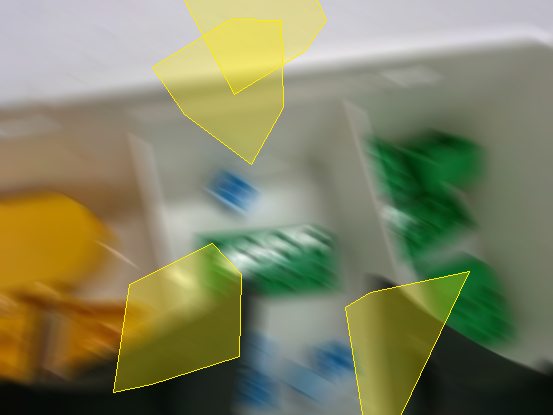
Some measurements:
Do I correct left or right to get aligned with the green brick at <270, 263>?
left
